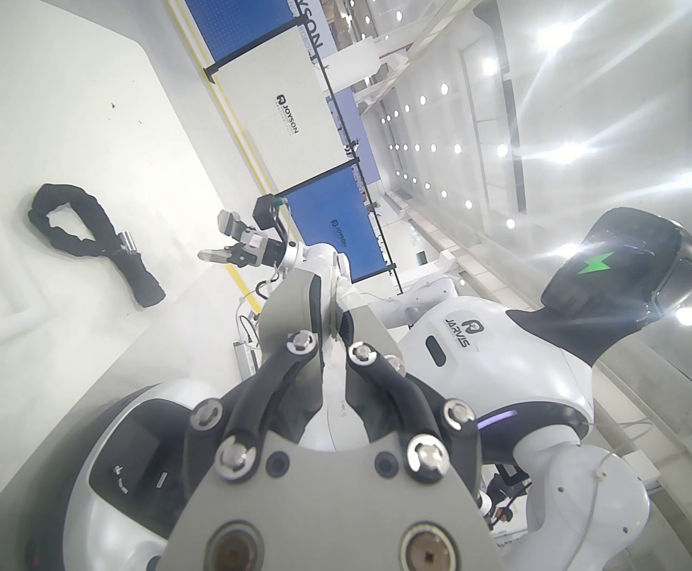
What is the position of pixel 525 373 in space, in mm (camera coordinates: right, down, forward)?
(283, 131, 374)

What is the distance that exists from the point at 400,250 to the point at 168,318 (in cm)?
547.4

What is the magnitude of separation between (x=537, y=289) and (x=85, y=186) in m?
6.17

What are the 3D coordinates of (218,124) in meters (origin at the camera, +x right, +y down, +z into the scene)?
(-1.223, -1.680, 2.614)

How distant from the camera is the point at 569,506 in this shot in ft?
0.87

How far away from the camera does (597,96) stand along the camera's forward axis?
3023 millimetres

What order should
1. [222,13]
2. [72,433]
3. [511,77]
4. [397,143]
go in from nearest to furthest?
1. [72,433]
2. [222,13]
3. [511,77]
4. [397,143]

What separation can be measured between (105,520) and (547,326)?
94.4 centimetres

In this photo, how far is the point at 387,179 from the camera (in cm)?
749.6

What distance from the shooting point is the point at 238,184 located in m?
2.63

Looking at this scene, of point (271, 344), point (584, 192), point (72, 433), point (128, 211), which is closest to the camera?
point (271, 344)

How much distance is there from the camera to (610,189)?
10.823ft

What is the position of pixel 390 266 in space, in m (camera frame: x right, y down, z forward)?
(0.777, -0.267, 3.688)

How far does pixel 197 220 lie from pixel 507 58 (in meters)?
5.84

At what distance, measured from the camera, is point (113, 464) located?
0.59 meters

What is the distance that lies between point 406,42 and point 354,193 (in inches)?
175.45

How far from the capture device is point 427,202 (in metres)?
7.13

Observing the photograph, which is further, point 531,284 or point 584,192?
point 531,284

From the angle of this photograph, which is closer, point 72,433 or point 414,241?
point 72,433

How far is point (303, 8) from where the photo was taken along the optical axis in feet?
8.19

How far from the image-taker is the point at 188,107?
2.10 metres

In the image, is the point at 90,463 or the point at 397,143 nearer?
the point at 90,463

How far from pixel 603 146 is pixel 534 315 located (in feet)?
15.42
